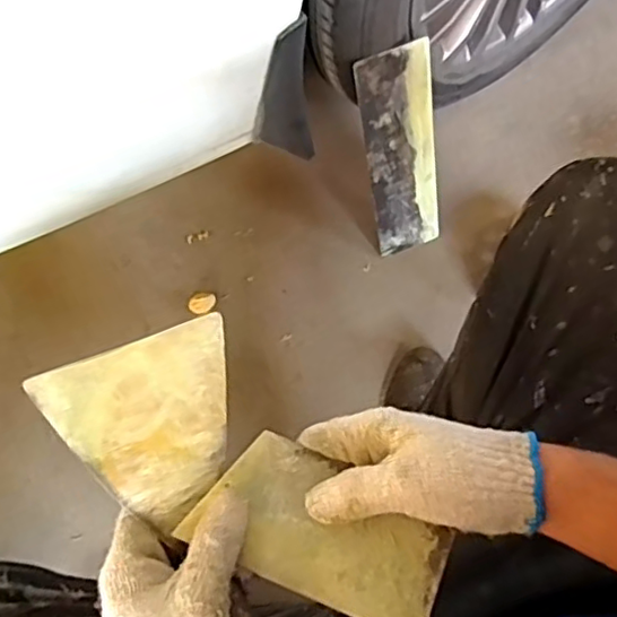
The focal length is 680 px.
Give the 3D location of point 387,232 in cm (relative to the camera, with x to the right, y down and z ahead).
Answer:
(10.5, -10.2, 90.5)

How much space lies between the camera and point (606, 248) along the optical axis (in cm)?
47.7

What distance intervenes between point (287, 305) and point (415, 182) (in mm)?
241

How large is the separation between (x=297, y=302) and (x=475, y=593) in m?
0.534

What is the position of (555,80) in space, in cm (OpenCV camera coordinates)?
(36.8, -34.0, 100.0)

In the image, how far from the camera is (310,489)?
1.266ft

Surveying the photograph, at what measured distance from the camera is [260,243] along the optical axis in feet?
3.138

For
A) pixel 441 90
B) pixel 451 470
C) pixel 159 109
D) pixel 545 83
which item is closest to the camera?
pixel 451 470

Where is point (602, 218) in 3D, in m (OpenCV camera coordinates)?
(0.210, -0.064, 0.481)

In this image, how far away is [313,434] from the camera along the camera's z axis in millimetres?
400

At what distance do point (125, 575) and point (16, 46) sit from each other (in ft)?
1.505

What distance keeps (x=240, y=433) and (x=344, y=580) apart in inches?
20.86

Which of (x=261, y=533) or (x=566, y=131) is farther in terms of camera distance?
(x=566, y=131)

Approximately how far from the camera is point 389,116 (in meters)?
0.771

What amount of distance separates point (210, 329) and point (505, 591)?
265 mm

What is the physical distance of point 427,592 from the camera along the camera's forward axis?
0.375 m

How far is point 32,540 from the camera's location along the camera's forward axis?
0.880 meters

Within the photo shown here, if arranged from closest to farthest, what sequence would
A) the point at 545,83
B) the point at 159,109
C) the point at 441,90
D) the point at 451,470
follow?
the point at 451,470 < the point at 159,109 < the point at 441,90 < the point at 545,83

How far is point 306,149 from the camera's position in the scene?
75.6cm

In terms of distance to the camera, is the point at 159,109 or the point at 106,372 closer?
the point at 106,372

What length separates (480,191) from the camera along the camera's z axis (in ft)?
3.178

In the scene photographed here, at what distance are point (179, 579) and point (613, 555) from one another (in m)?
0.234
